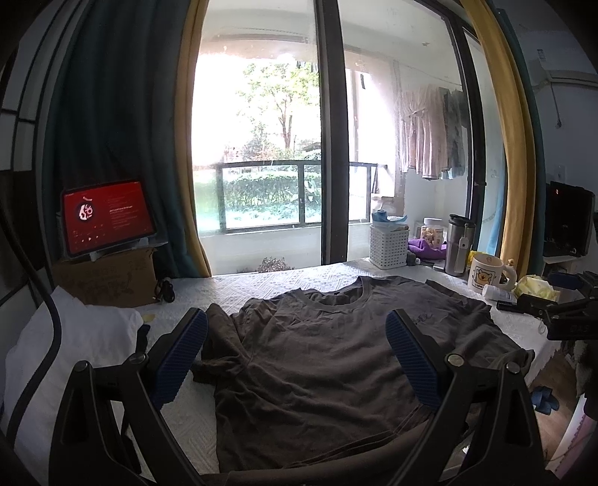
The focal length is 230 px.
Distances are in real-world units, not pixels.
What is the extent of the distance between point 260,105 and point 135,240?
0.51m

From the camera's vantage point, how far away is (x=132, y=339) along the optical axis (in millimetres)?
286

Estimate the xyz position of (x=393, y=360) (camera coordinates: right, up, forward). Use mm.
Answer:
(148, -171, 300)

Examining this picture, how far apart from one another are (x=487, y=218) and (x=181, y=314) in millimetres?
1540

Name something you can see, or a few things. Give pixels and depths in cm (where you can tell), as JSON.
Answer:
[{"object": "white folded garment", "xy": [71, 344]}, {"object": "dark grey-brown T-shirt", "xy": [321, 359], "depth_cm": 31.9}, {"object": "red-screen tablet", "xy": [107, 219], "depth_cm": 39.2}]

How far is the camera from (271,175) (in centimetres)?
68.6

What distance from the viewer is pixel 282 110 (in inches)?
24.43

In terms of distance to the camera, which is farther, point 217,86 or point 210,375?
point 217,86

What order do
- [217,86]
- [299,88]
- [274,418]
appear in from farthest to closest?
[299,88] → [217,86] → [274,418]

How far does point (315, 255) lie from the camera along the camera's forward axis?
817 millimetres

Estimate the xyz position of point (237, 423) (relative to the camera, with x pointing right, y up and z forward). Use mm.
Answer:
(-69, -201, 201)

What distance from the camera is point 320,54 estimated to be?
1.831ft

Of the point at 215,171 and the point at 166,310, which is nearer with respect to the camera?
the point at 166,310

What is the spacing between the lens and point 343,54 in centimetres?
54.8

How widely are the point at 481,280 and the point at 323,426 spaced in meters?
0.50

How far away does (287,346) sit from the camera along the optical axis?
1.151 ft

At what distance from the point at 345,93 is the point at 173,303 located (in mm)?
764

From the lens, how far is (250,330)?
0.36 metres
